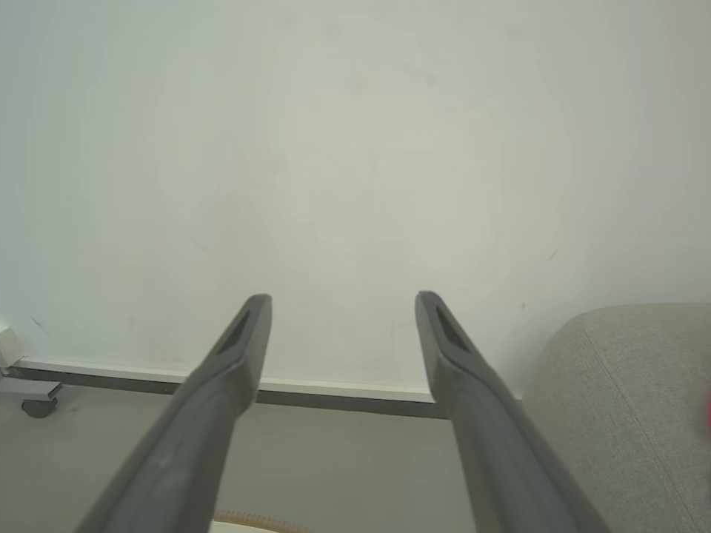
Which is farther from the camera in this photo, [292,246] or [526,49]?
[292,246]

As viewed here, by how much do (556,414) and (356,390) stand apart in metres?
0.390

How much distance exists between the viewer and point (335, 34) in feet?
1.525

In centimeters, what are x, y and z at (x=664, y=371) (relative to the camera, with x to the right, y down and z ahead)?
(28.5, 9.7, 32.8)

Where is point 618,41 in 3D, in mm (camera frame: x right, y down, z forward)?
(308, -264, 412)

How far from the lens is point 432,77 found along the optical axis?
465 millimetres

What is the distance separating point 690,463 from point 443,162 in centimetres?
40.1

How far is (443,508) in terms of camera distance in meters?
0.550

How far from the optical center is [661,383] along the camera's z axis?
0.319m

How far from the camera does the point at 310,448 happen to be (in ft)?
2.199

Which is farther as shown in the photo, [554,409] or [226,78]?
[226,78]

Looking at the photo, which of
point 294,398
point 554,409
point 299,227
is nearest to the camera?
point 554,409

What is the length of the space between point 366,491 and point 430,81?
2.031 ft

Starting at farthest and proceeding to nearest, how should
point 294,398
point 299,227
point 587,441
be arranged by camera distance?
point 294,398 → point 299,227 → point 587,441

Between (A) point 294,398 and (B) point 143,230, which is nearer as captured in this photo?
(B) point 143,230

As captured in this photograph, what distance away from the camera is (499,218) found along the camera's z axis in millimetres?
522

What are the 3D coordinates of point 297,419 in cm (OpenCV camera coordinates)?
(-11.6, 30.7, 73.4)

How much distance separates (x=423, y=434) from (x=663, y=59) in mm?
657

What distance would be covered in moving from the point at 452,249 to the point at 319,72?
1.024ft

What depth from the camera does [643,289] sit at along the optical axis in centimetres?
52.6

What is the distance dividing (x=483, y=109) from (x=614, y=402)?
36.4 cm

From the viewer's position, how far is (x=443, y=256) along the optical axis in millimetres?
562

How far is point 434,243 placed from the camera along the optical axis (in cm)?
55.5
